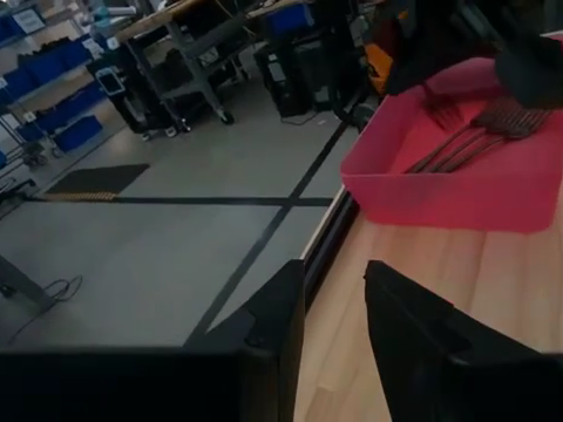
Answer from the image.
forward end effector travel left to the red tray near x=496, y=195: 19.1 centimetres
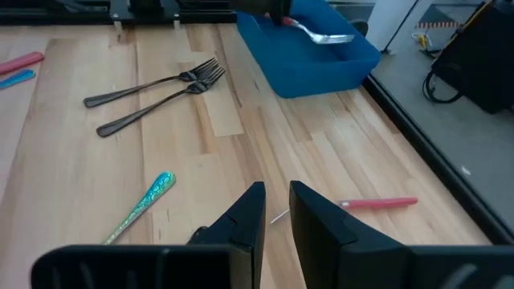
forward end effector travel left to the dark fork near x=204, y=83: 32.8 centimetres
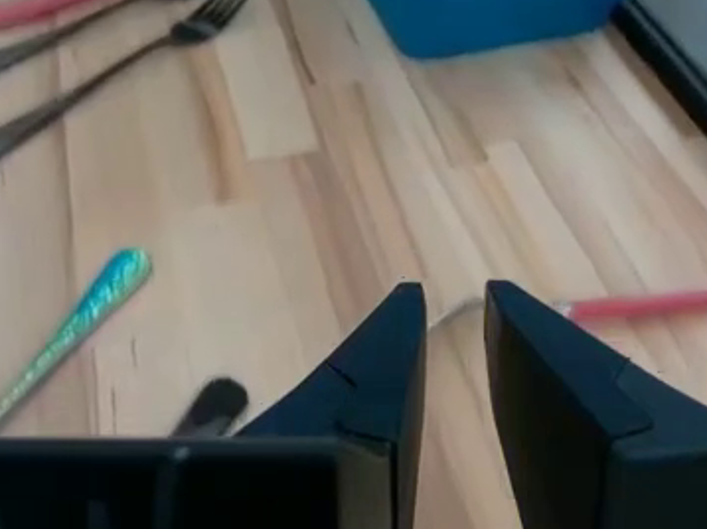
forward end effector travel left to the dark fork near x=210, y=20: 33.5 centimetres
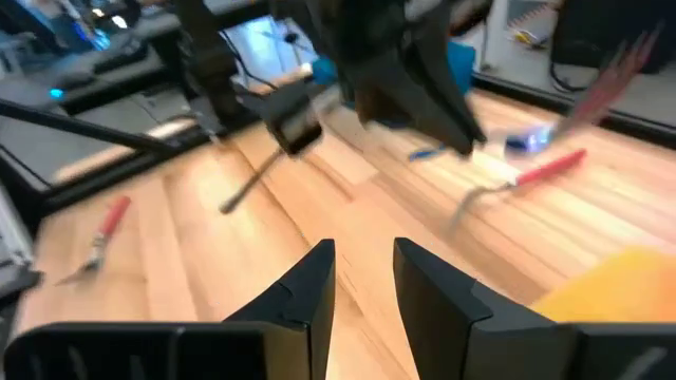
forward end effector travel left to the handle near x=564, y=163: 27.6 centimetres
